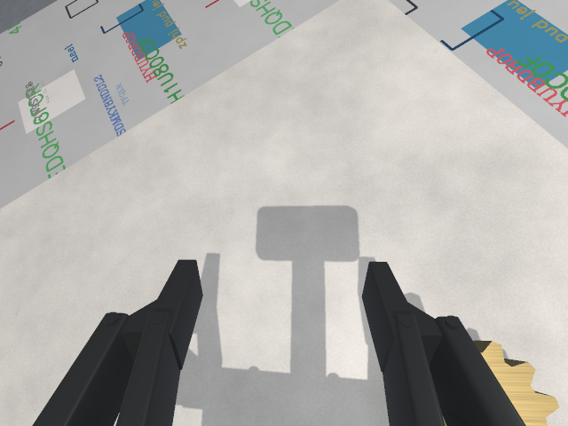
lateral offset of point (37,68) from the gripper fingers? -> Left: 201 mm.
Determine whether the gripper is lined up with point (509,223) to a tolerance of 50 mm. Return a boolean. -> False
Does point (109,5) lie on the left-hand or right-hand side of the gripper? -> Left.
